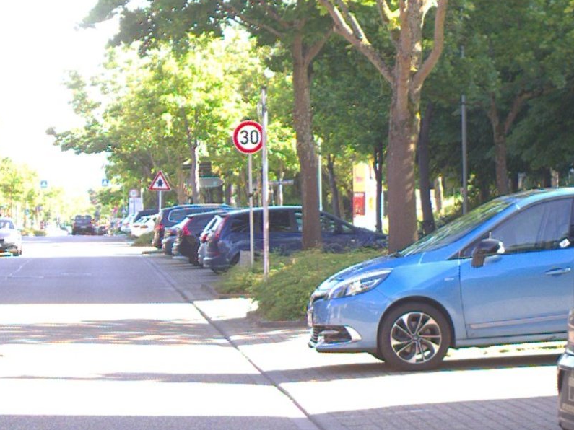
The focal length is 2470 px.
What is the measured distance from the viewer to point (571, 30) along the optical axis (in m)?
50.2

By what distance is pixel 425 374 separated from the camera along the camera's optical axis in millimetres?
22952

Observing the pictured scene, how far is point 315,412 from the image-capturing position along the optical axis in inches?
785

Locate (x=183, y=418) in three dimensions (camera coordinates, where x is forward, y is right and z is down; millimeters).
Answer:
(18896, -794, 1547)

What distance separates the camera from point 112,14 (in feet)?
148

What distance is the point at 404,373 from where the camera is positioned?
23207 mm

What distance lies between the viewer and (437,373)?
23060mm

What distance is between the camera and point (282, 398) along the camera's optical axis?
21101 mm

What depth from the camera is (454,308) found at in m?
23.2

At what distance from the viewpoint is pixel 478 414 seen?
18.5 m

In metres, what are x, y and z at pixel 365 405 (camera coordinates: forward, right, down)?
(20.02, 0.63, 1.53)

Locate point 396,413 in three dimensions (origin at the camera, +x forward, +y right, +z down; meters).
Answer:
(19.09, 0.84, 1.51)
